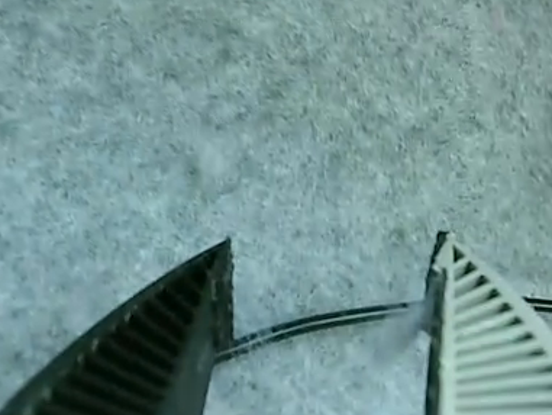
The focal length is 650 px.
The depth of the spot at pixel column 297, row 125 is 16.7 centimeters.
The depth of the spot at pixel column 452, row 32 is 19.0 centimeters.
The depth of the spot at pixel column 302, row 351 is 15.9 centimeters.
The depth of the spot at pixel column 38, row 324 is 13.8 centimeters.
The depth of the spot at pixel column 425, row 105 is 18.3 centimeters.
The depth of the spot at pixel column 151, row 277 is 14.8 centimeters.
